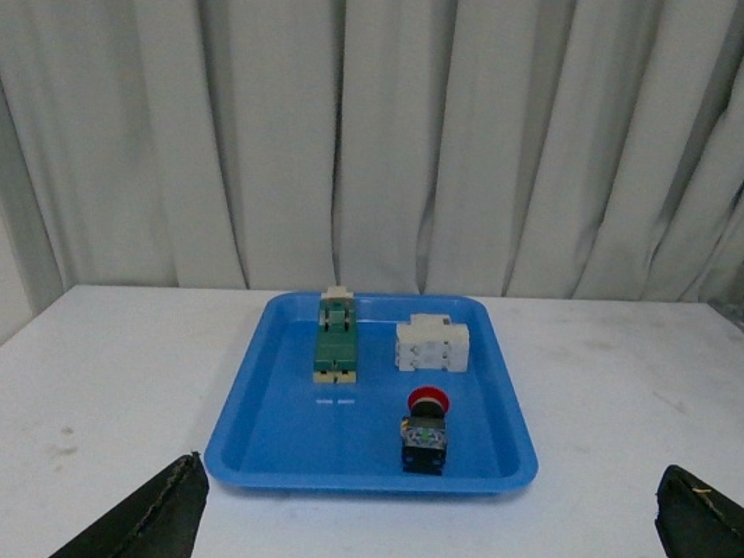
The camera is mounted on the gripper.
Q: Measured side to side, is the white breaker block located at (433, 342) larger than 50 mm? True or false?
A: True.
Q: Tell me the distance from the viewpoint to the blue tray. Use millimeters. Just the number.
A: 506
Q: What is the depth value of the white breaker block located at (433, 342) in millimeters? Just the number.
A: 577
